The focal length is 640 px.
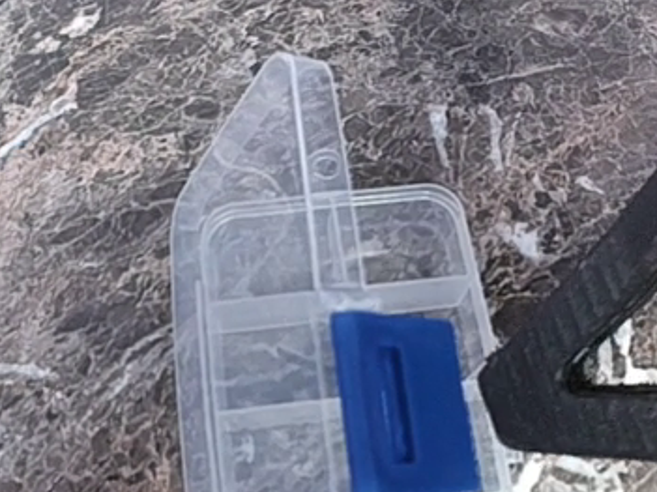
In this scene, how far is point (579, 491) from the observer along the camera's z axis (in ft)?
0.473

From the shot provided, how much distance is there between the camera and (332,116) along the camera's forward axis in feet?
0.621

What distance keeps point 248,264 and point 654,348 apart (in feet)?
0.372

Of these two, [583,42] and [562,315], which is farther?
[583,42]

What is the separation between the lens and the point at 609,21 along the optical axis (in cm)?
21.6

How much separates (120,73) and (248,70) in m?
0.042

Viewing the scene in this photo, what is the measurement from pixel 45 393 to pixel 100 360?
17 mm

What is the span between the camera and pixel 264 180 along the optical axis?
0.178 meters

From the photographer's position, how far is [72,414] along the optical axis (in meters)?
0.150

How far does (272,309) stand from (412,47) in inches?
3.99

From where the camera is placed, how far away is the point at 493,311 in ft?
0.540

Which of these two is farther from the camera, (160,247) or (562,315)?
(160,247)

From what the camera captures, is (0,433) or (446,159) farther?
(446,159)

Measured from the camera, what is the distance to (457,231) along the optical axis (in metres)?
0.174

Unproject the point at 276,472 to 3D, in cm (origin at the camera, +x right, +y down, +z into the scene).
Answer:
(-1.2, 5.3, 14.5)

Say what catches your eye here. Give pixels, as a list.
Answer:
- clear organiser box (274, 489)
- blue latch (399, 403)

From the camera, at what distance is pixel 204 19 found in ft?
0.683

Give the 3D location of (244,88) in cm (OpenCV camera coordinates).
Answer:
(-2.6, -4.9, 19.4)
